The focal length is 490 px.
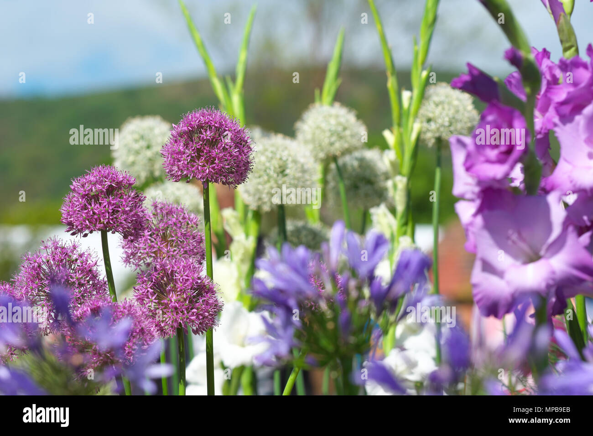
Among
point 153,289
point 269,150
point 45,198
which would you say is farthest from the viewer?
point 45,198

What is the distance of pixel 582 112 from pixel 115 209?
30cm

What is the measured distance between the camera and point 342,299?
0.27 metres

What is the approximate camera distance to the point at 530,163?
24 cm

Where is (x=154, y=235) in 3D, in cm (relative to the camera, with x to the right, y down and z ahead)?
(-11, 1, 37)

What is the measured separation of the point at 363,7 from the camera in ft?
28.9

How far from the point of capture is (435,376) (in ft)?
0.78

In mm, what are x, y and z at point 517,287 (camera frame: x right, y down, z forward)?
(114, 36, 251)

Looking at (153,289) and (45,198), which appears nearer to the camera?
(153,289)

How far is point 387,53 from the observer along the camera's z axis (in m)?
0.58

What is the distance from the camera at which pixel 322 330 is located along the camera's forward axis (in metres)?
0.26

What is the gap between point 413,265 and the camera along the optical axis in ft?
0.83

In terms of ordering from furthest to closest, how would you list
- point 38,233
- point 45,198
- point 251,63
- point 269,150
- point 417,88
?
point 45,198
point 251,63
point 38,233
point 269,150
point 417,88

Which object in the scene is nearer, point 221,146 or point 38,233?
point 221,146

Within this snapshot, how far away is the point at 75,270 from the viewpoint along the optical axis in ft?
1.10

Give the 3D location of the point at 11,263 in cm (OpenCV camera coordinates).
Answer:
(-303, 49, 518)

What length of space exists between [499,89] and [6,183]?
775 inches

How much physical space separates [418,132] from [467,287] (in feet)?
7.62

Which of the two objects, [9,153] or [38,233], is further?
[9,153]

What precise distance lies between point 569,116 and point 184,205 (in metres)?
0.30

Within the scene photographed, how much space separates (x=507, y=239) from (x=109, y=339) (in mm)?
214

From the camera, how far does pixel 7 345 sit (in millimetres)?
307

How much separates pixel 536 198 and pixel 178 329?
0.23 meters
